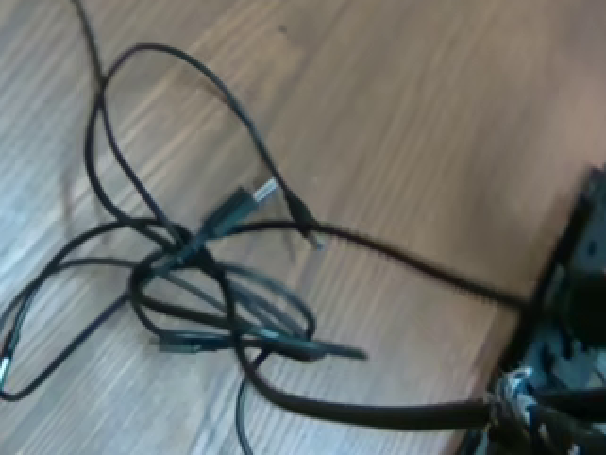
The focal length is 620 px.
Question: How far is the point at (131, 280) away from the point at (225, 170)?
Options: 19.7 centimetres | 35.9 centimetres | 10.8 centimetres
Answer: 10.8 centimetres

Question: How far is the point at (16, 150) away from the point at (108, 44)?
Options: 10.3 centimetres | 41.4 centimetres | 20.6 centimetres
Answer: 10.3 centimetres

Question: How far is the point at (180, 227) away from the point at (19, 110)?
Options: 13.6 centimetres | 7.9 centimetres
Answer: 13.6 centimetres

